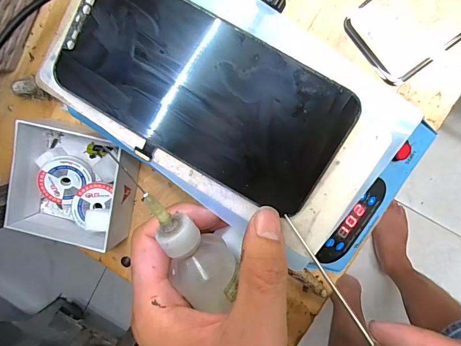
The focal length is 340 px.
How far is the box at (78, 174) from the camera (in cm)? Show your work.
Endpoints: (9, 176), (135, 197)
Real size ≈ 12.1 cm
Size in pixels = √((135 - 9)² + (197 - 176)²) = 128 px
Distance = focal length × real size / size in pixels = 340 × 12.1 / 128 = 32.1 cm
